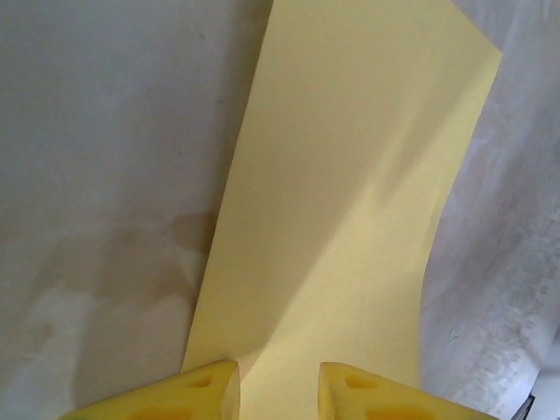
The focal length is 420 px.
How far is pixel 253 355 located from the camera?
3.65 inches

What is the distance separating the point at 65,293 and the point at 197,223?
2.4 centimetres

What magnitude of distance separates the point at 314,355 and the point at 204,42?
3.28 inches

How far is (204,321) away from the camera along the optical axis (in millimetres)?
80

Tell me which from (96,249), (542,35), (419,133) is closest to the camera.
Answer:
(96,249)

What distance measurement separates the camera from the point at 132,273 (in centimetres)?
6.6

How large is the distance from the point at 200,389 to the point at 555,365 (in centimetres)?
70.5

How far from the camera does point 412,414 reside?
0.07 meters

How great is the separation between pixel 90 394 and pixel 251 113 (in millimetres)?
55

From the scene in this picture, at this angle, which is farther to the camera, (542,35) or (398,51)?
(542,35)

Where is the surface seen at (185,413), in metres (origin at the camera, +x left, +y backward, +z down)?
(0.016, -0.068, 0.034)

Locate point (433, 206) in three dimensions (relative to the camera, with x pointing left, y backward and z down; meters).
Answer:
(-0.050, -0.136, -0.001)

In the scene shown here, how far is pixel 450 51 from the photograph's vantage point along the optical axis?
0.11 m

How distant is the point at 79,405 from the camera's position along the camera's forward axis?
6.6cm

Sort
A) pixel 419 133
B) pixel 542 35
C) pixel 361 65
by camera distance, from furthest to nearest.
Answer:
pixel 542 35 → pixel 419 133 → pixel 361 65

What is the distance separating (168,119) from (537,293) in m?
0.37

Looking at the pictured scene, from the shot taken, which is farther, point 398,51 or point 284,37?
point 398,51

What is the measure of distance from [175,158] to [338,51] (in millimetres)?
40

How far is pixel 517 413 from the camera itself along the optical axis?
1.804 feet

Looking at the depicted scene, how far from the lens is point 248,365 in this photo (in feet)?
0.30

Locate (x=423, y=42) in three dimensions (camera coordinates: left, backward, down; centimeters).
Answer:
(-3.5, -10.2, -4.0)

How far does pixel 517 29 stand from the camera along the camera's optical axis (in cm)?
14.1
